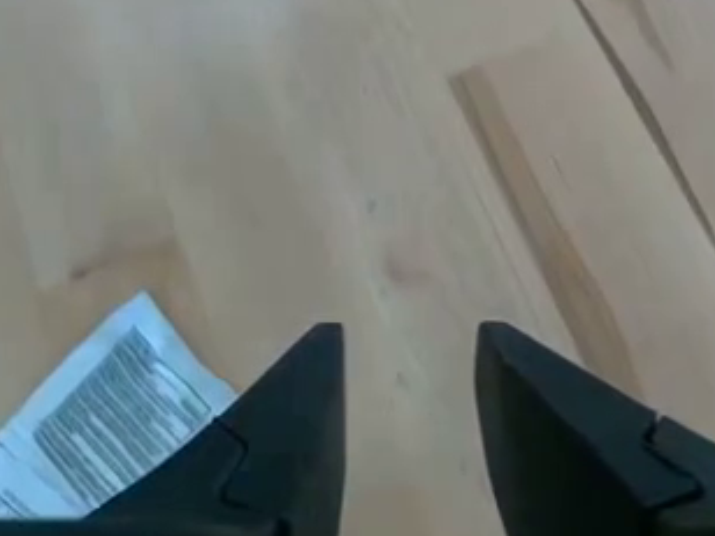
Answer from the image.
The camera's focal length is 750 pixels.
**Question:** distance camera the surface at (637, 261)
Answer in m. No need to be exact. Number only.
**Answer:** 0.20

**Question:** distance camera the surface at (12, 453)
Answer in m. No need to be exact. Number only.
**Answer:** 0.20

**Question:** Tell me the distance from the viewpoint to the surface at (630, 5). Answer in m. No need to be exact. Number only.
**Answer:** 0.21

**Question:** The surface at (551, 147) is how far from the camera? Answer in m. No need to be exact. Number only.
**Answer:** 0.21

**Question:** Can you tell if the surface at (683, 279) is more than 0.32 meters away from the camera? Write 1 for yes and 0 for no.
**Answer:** 0

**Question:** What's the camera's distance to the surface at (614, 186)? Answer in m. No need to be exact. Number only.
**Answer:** 0.20

